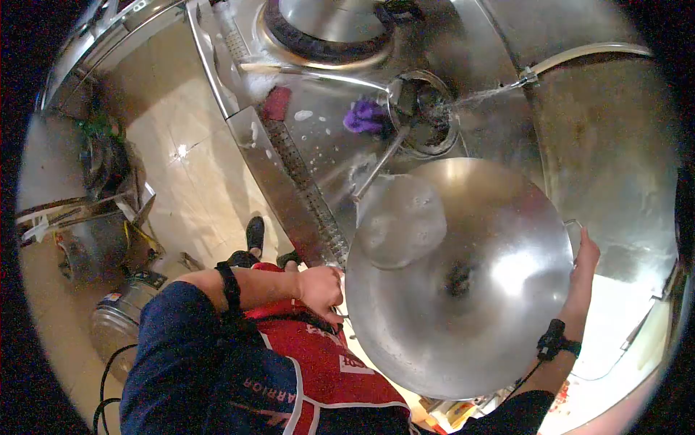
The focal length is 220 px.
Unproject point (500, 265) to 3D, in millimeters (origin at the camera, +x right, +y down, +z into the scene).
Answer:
(399, 131, 508)

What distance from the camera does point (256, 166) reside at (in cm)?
49.2

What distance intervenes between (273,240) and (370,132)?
91.2 cm

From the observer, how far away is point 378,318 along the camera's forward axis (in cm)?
51.3

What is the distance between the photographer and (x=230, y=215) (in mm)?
1134

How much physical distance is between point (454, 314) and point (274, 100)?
2.468 feet

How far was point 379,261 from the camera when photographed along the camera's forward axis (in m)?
0.556

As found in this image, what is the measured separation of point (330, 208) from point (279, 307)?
336 millimetres

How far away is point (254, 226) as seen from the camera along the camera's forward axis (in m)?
1.188

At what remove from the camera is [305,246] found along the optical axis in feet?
1.922

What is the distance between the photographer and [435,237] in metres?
0.596

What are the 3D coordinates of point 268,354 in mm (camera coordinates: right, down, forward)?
(-127, 201, 262)

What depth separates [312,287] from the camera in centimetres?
40.1

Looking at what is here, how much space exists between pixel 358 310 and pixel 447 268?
274 millimetres

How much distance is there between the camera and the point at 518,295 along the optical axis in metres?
0.445

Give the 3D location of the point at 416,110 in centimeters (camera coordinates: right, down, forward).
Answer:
(18.9, -32.9, 61.1)
